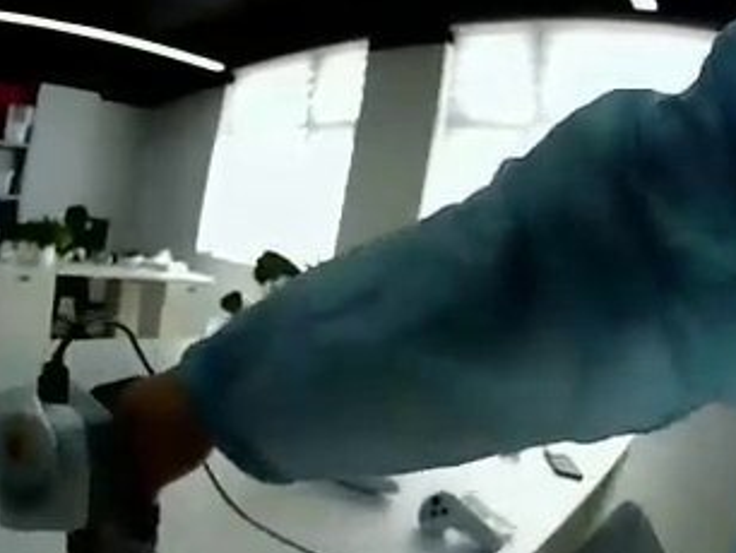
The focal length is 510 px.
how far away is the blue sleeve near 542,330 from the camera in this shot 0.19 meters
depth from camera for the spot at 56,431 0.20 meters
Depth to the spot at 8,258, please. 2.62 meters
How far does the spot at 169,244 lie from the point of view of this shot? 4.90 meters
Identify whichever of the spot at 374,426 and the spot at 215,263 lies farther from the camera. the spot at 215,263
Say the depth of the spot at 239,75. 4.55 meters
If you stretched a string from the blue sleeve near 542,330 straight to the spot at 169,244, how long would it be? 5.14 meters
